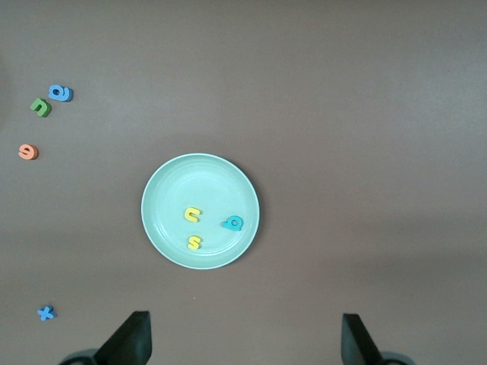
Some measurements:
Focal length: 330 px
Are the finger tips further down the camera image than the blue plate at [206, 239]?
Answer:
Yes.
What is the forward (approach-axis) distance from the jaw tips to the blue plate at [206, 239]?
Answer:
The forward offset of the blue plate at [206, 239] from the gripper's fingertips along the tool axis is 40.6 cm.
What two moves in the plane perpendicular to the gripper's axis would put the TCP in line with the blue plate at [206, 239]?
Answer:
The alignment correction needed for the blue plate at [206, 239] in the gripper frame is 9.9 cm left and 5.2 cm down.
